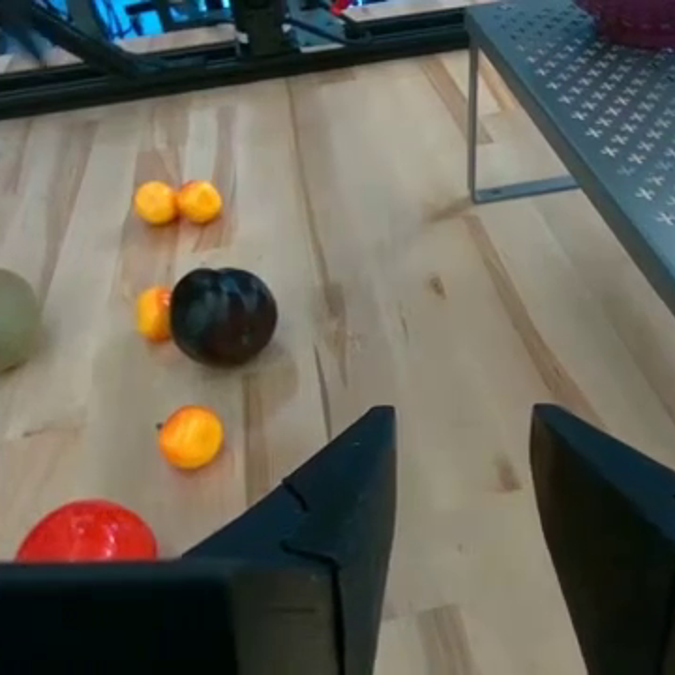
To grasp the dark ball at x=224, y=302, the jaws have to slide left.
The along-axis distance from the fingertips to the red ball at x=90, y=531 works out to 0.108 m.
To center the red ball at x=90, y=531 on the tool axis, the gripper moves 0.145 m left and 0.106 m down.
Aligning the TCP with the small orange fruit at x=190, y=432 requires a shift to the left.
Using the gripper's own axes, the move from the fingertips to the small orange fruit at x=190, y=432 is 0.124 m left, 0.095 m down and 0.171 m forward.
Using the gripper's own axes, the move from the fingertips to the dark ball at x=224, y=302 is 0.116 m left, 0.043 m down and 0.219 m forward.
